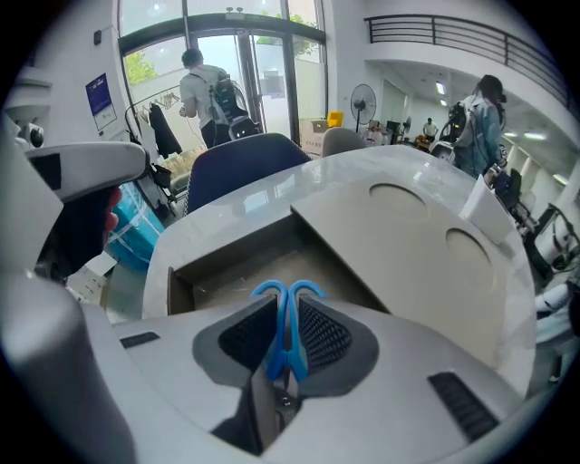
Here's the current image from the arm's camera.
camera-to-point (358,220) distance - 0.125 m.
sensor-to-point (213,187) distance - 0.296 m.
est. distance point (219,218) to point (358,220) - 0.210 m.
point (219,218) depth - 0.218 m.
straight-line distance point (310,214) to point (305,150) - 2.829 m.
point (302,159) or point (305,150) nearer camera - Point (302,159).
